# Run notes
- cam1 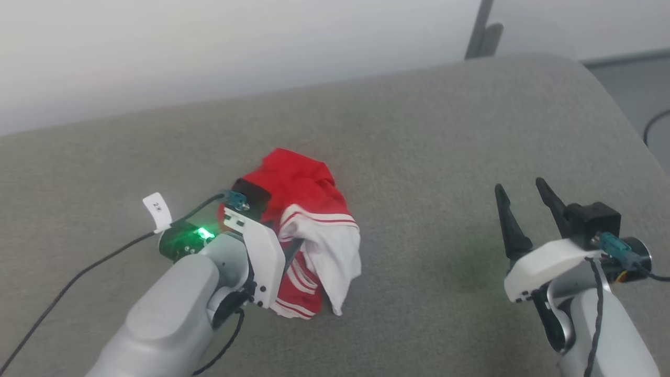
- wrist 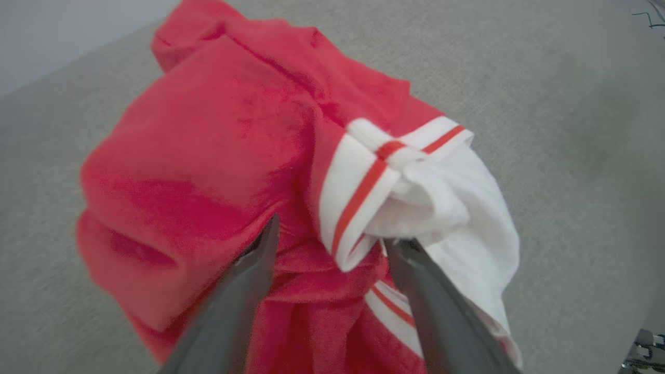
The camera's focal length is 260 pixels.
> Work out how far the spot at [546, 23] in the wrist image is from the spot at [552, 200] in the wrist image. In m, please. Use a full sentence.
The spot at [552, 200] in the wrist image lies at a distance from the spot at [546, 23] in the wrist image of about 0.195 meters.
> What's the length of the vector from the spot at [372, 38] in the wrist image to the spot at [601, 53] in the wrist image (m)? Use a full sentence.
The segment joining the spot at [372, 38] in the wrist image and the spot at [601, 53] in the wrist image has a length of 0.240 meters.
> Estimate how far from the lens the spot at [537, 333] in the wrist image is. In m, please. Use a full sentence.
The photo places the spot at [537, 333] in the wrist image at a depth of 0.149 meters.
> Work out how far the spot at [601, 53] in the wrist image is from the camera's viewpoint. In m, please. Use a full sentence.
From the lens, the spot at [601, 53] in the wrist image is about 0.241 meters away.
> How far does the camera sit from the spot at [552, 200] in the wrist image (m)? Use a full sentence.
The z-distance from the camera to the spot at [552, 200] in the wrist image is 0.177 meters.
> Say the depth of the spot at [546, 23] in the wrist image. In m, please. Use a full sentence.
Seen from the camera, the spot at [546, 23] in the wrist image lies at a depth of 0.246 meters.
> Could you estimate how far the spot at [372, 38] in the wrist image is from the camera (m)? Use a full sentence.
Measured from the camera, the spot at [372, 38] in the wrist image is 0.213 meters away.
